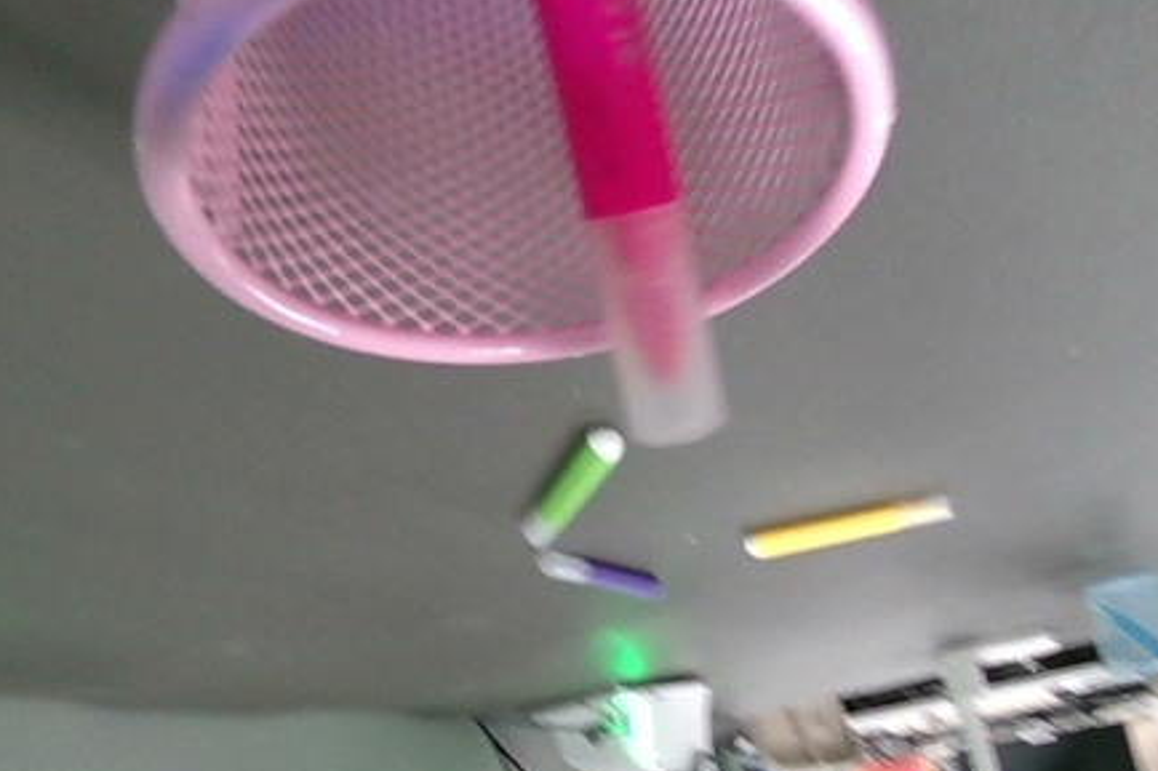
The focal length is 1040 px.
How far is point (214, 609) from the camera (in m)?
0.611
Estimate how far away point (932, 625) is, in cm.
113.9
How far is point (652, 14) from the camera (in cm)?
15.6
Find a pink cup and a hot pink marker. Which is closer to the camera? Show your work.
Pink cup: pixel (353, 172), depth ≈ 15.4 cm
Hot pink marker: pixel (612, 172), depth ≈ 13.2 cm
Comparison: 13.2 < 15.4
Closer: hot pink marker
